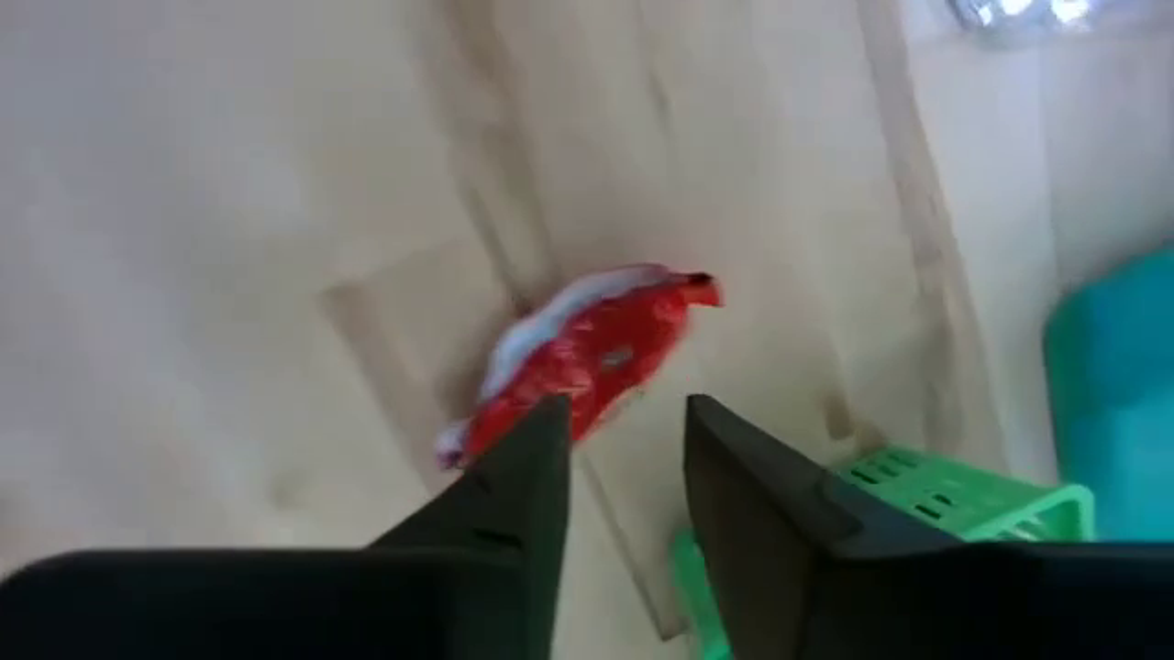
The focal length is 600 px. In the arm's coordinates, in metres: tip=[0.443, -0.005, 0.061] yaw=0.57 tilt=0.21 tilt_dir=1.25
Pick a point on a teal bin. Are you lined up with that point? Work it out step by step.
Teal bin: at (1110, 327)
Spot straight below the gripper: (604, 369)
Error right in the picture ≈ 0.171 m
Error up in the picture ≈ 0.000 m
Picture right, in the arm's axes = (cos(yaw), sin(yaw)) = (cos(0.57), sin(0.57)) = (0.842, 0.540)
Picture up, in the arm's axes = (-sin(yaw), cos(yaw)) = (-0.540, 0.842)
Move = error right · picture right + error up · picture up = 0.171 · (0.842, 0.540) + 0.000 · (-0.540, 0.842) = (0.144, 0.092) m
Target = tip + move = (0.443, -0.005) + (0.144, 0.092) = (0.587, 0.087) m
Distance to move = √(0.144² + 0.092²) = 0.171 m
Lined up (within 0.02 m)? 0.171 ≥ 0.02, so no
